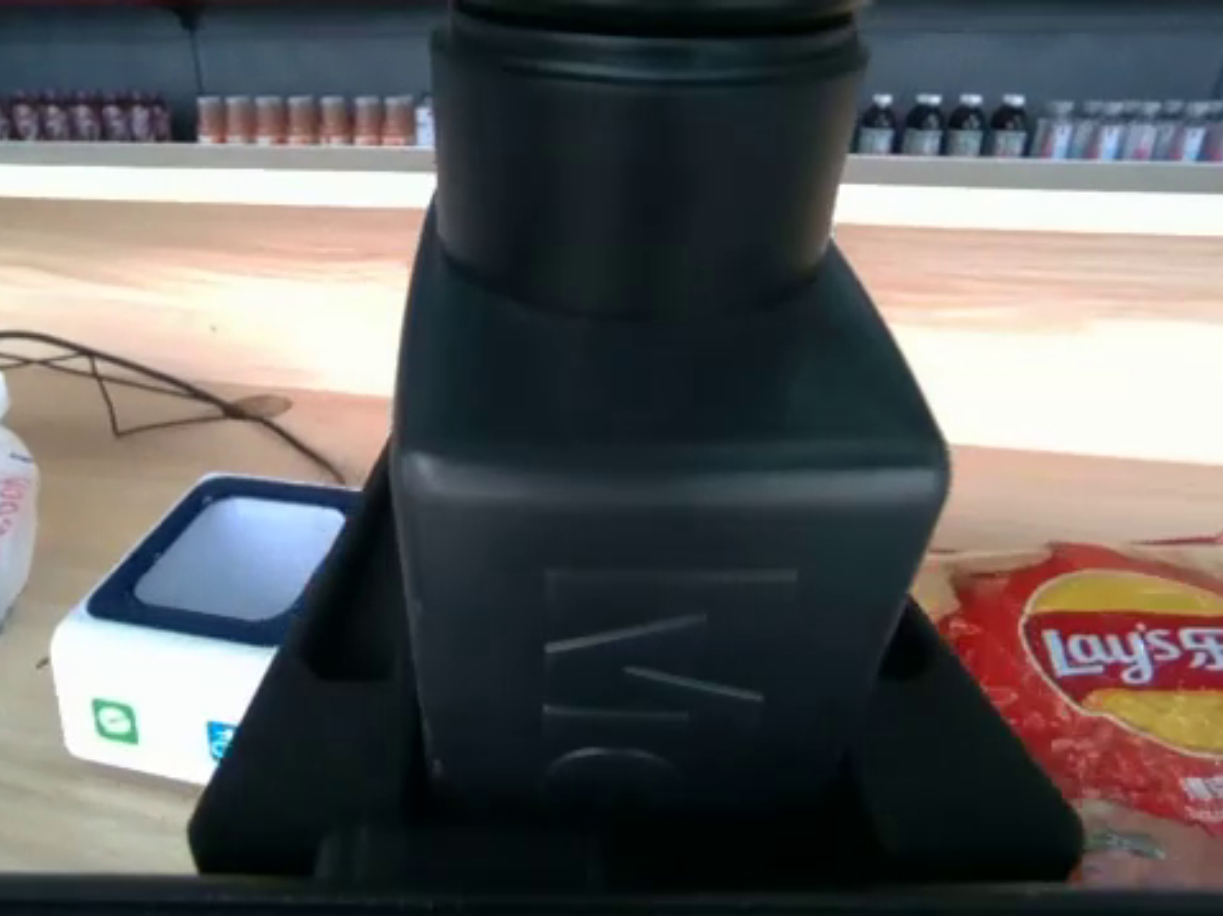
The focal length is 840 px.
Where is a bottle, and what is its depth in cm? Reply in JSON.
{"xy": [646, 515], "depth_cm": 5.3}
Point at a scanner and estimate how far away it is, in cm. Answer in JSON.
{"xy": [211, 666], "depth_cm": 27.3}
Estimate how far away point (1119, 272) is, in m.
0.455
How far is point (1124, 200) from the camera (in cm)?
37.2
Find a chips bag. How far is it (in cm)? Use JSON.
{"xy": [1157, 704], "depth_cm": 23.4}
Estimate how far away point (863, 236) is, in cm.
48.0
